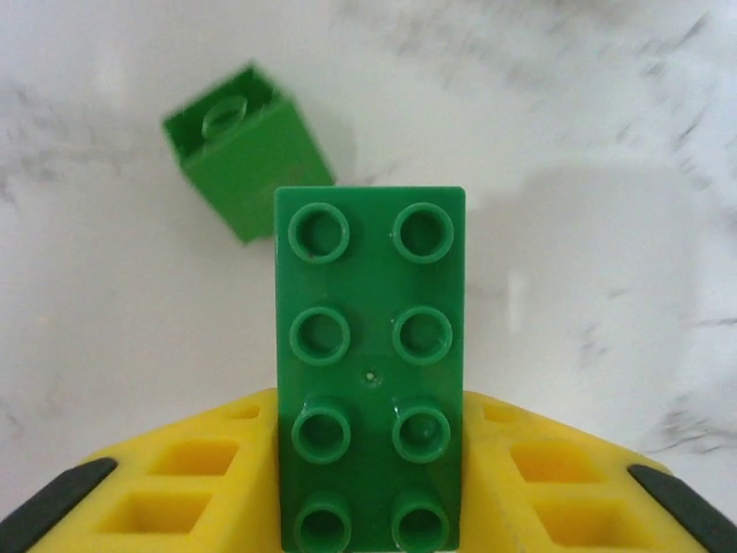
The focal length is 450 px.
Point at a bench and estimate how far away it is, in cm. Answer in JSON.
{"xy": [599, 288], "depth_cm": 14.4}
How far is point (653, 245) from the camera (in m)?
0.146
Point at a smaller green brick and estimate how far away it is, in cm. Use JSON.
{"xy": [242, 161], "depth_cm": 10.8}
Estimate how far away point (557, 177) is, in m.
0.143
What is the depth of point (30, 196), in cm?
13.0
